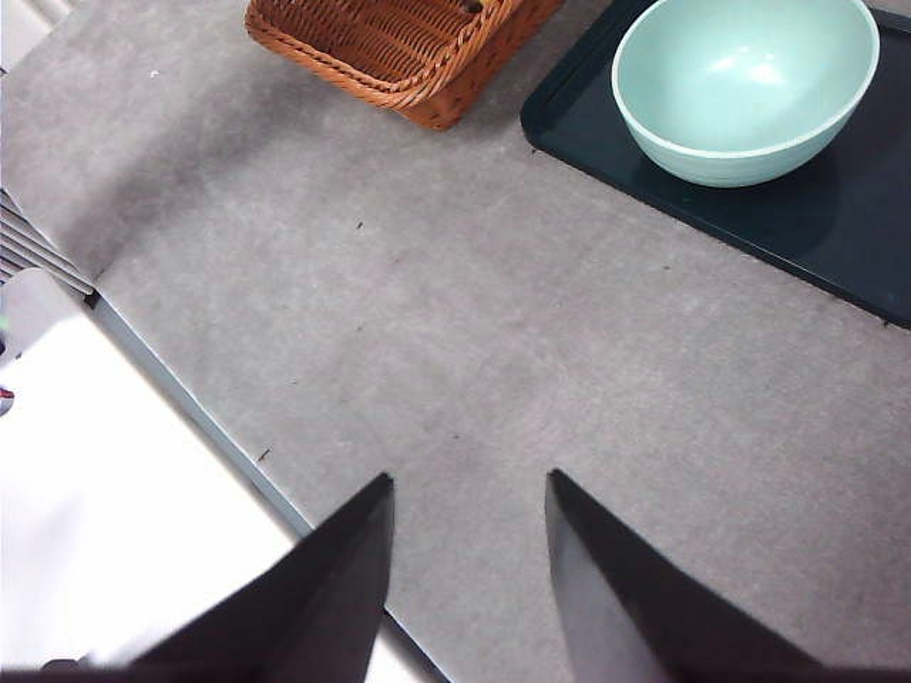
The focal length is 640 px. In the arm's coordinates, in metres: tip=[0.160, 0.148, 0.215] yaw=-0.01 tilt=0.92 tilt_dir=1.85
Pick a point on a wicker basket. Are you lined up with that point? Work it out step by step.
Wicker basket: at (424, 71)
Spot straight below the gripper: (616, 607)
Gap right in the picture ≈ -0.070 m
Gap up in the picture ≈ 0.278 m
Picture right, in the arm's axes = (cos(yaw), sin(yaw)) = (cos(-0.01), sin(-0.01)) = (1.000, -0.010)
Picture up, in the arm's axes = (-sin(yaw), cos(yaw)) = (0.010, 1.000)
Move = gap right × picture right + gap up × picture up = -0.070 × (1.000, -0.010) + 0.278 × (0.010, 1.000) = (-0.067, 0.279) m
New position = tip + move = (0.160, 0.148) + (-0.067, 0.279) = (0.093, 0.427) m
Length of the move = √((-0.067)² + 0.279²) = 0.287 m
Lined up (within 0.02 m)? 0.287 ≥ 0.02, so no
